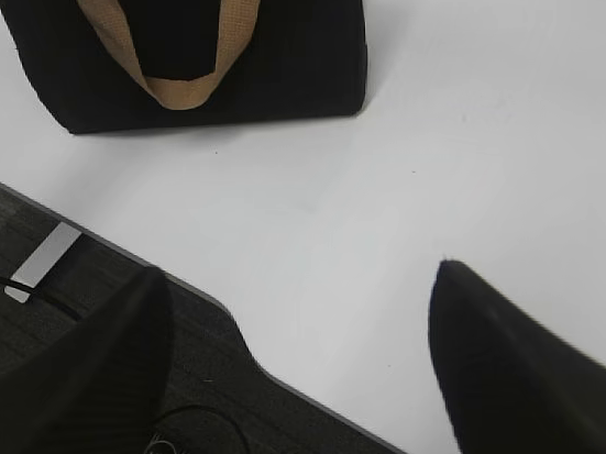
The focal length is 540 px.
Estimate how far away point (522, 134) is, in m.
0.40
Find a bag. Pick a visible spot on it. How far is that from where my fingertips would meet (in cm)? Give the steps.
Where the fingertips would meet: at (302, 308), depth ~ 12.1 cm
Bag: at (284, 51), depth ~ 35.8 cm
Ahead = object depth - fingertip depth = 35.8 - 12.1 = 23.7 cm
Right of the fingertips ~ -1.5 cm
Down from the fingertips ~ -12.1 cm
Total distance = sqrt(ahead**2 + right**2 + down**2) = sqrt(23.7**2 + (-1.5)**2 + (-12.1)**2) = 26.7 cm
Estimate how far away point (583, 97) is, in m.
0.41
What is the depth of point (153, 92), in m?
0.37
